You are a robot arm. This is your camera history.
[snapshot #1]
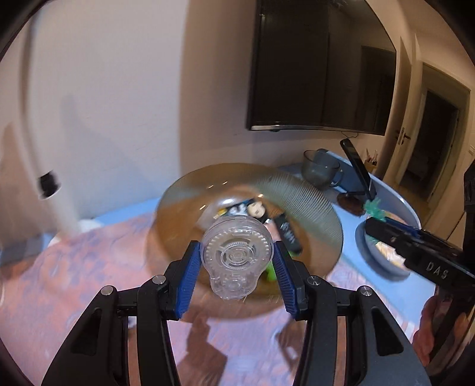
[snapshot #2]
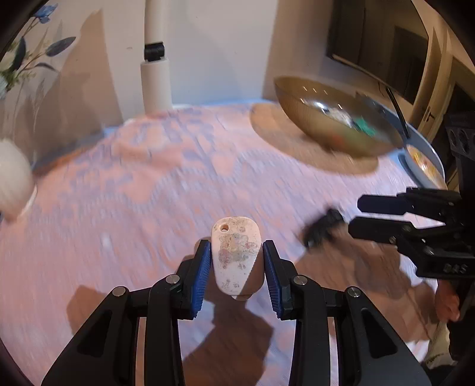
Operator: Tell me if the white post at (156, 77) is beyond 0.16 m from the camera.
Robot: Yes.
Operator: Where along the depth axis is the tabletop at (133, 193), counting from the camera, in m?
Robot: 0.175
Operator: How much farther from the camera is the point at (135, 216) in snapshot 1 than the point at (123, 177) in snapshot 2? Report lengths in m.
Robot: 0.106
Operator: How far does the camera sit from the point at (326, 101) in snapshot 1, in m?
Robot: 0.338
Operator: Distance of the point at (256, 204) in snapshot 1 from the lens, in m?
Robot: 0.310
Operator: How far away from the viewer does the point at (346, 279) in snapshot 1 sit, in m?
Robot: 0.227
